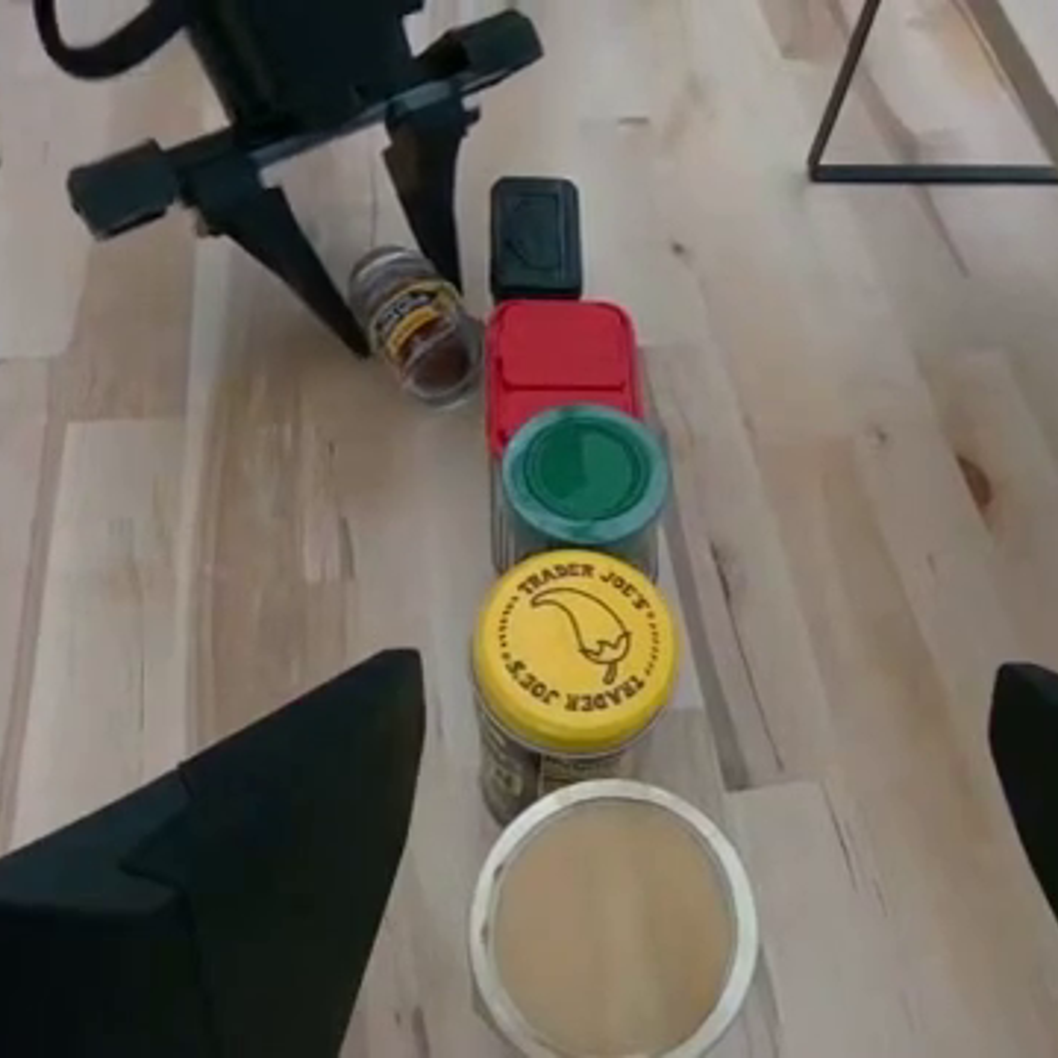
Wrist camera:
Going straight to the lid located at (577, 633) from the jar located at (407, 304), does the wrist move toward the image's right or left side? Right
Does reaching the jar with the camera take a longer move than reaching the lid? Yes
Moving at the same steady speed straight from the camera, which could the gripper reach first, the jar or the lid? The lid
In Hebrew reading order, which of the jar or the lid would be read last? The jar
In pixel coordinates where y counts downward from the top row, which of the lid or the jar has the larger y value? The lid
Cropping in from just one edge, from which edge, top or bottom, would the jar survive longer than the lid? Bottom
